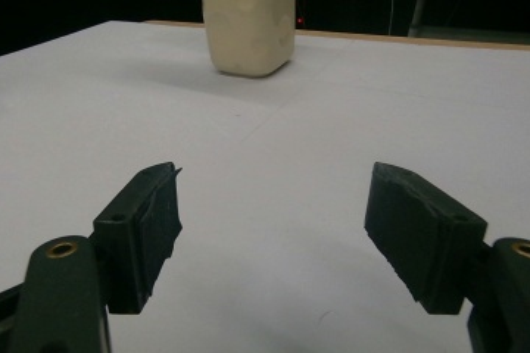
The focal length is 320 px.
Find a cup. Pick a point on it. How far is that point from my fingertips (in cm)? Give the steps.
Where the fingertips would meet: at (272, 195), depth ≈ 11.2 cm
Cup: at (252, 36), depth ≈ 31.4 cm
Ahead = object depth − fingertip depth = 31.4 − 11.2 = 20.2 cm
Right of the fingertips ≈ -0.3 cm
Down from the fingertips ≈ -14.5 cm
Distance = √(ahead² + right² + down²) = √(20.2² + (-0.3)² + (-14.5)²) = 24.9 cm
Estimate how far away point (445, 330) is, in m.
0.128
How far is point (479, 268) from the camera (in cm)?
6.6
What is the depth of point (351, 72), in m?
0.338
